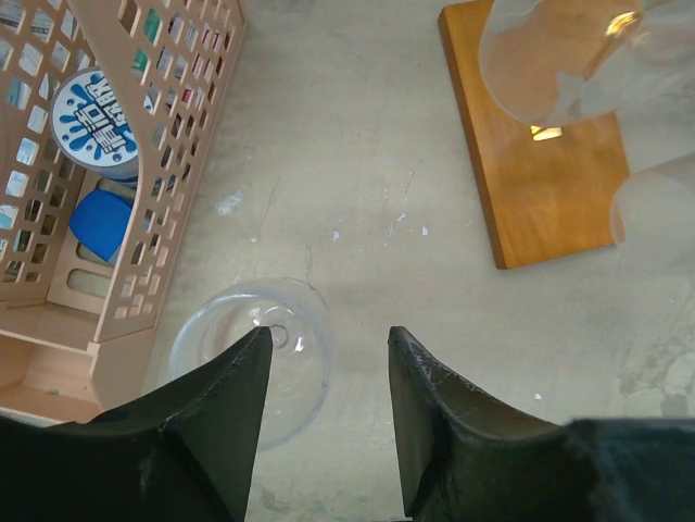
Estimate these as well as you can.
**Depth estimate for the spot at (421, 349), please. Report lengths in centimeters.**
11.9 cm.

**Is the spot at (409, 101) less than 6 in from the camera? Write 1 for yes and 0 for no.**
0

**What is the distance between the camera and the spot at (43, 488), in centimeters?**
4.2 cm.

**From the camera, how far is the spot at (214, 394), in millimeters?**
86 mm.

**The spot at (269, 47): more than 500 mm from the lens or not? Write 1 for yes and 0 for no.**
0

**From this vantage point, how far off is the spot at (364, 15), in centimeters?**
34.2 cm.

